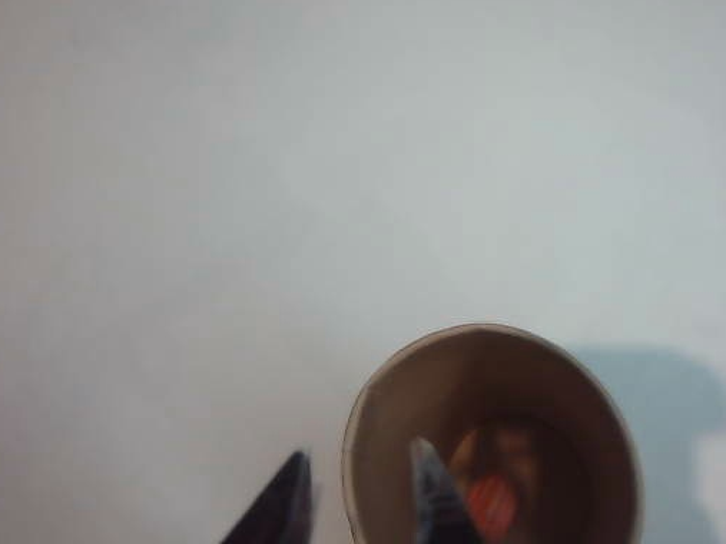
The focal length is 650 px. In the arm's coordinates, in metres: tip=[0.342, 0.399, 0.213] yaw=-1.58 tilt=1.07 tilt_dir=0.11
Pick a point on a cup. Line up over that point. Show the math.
Cup: pixel (590, 408)
Going straight down, the gripper lands at: (497, 521)
Offset right in the image ≈ 0.035 m
Offset up in the image ≈ 0.023 m
Image right, in the arm's axes = (cos(yaw), sin(yaw)) = (cos(-1.58), sin(-1.58)) = (-0.009, -1.000)
Image up, in the arm's axes = (-sin(yaw), cos(yaw)) = (1.000, -0.009)
Move = offset right * image right + offset up * image up = 0.035 * (-0.009, -1.000) + 0.023 * (1.000, -0.009) = (0.023, -0.035) m
Goal = tip + move = (0.342, 0.399) + (0.023, -0.035) = (0.365, 0.364) m
Length of the move = sqrt(0.023^2 + (-0.035)^2) = 0.042 m
Lined up before moving (within 0.02 m)? 0.042 >= 0.02, so no
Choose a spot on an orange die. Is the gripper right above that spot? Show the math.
Orange die: pixel (491, 503)
Going straight down, the gripper lands at: (497, 521)
Offset right in the image ≈ -0.002 m
Offset up in the image ≈ 0.006 m
Image right, in the arm's axes = (cos(yaw), sin(yaw)) = (cos(-1.58), sin(-1.58)) = (-0.009, -1.000)
Image up, in the arm's axes = (-sin(yaw), cos(yaw)) = (1.000, -0.009)
Move = offset right * image right + offset up * image up = -0.002 * (-0.009, -1.000) + 0.006 * (1.000, -0.009) = (0.006, 0.002) m
Goal = tip + move = (0.342, 0.399) + (0.006, 0.002) = (0.348, 0.401) m
Length of the move = sqrt(0.006^2 + 0.002^2) = 0.006 m
Lined up (within 0.02 m)? 0.006 < 0.02, so yes
